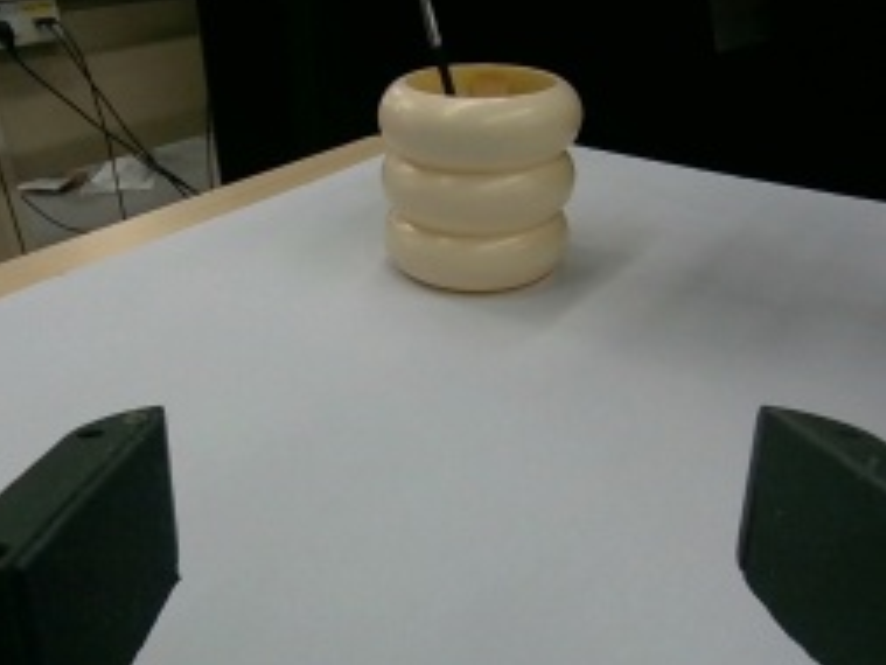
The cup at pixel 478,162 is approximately 10 centimeters in width.
